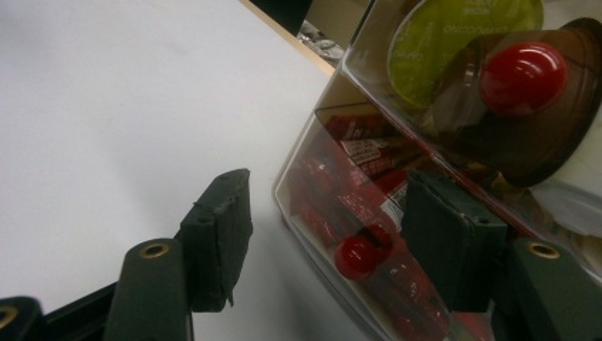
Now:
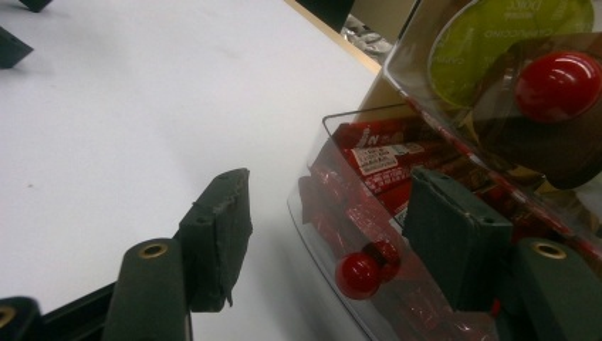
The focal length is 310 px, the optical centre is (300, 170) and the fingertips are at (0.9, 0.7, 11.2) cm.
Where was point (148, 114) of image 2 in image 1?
[82, 112]
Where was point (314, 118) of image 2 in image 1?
[270, 119]
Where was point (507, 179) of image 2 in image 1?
[466, 177]
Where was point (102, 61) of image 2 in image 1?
[24, 52]
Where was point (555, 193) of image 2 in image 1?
[512, 191]
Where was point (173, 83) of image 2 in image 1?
[113, 78]
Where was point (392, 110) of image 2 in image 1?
[355, 108]
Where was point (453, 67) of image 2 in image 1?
[413, 63]
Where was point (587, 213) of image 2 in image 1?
[541, 211]
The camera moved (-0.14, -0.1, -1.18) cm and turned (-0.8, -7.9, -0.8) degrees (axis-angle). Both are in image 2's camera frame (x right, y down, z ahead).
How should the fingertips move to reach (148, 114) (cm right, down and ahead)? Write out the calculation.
Same point in image 1: (82, 112)
Lens distortion: small
Corrected for the turn = (82, 112) rotated by (0.8, 7.9, 0.8) degrees = (141, 110)
Shift in x = 141 − 148 = -7 px, too small to triangulate
Depth by eye ≈ 22.2 cm
Right of the camera = (x − centre x) × depth / focal length = (148 − 300) × 22.2 / 310 = -10.9 cm
Down from the camera = (y − centre y) × depth / focal length = (114 − 170) × 22.2 / 310 = -4.0 cm
From the fingertips = (right, down, depth) − fingertips = (-10.9, -4.0, 22.2) − (0.9, 0.7, 11.2) = (-11.8, -4.7, 11.0) cm
Would the fingertips close on that exact spot? no
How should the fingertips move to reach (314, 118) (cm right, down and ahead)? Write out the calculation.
Same point in image 1: (270, 119)
Lens distortion: small
Corrected for the turn = (270, 119) rotated by (0.8, 7.9, 0.8) degrees = (314, 115)
Shift in y = 115 − 118 = -3 px, too small to triangulate
Depth by eye ≈ 28.7 cm
Right of the camera = (x − centre x) × depth / focal length = (314 − 300) × 28.7 / 310 = 1.3 cm
Down from the camera = (y − centre y) × depth / focal length = (118 − 170) × 28.7 / 310 = -4.8 cm
From the fingertips = (right, down, depth) − fingertips = (1.3, -4.8, 28.7) − (0.9, 0.7, 11.2) = (0.4, -5.5, 17.5) cm
Would the fingertips close on that exact spot? no
